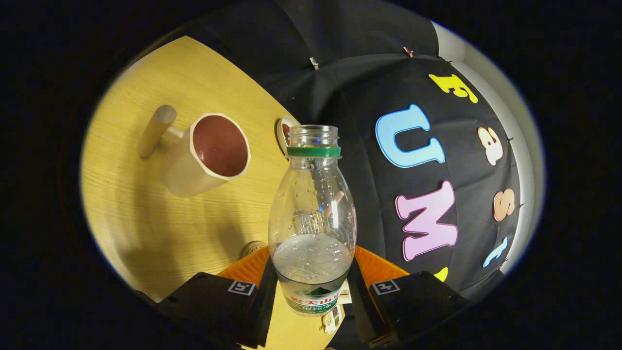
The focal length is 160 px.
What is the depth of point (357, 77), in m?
0.722
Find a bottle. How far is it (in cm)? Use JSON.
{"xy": [312, 226], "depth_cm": 9.0}
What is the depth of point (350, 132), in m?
0.680
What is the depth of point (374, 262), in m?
0.100
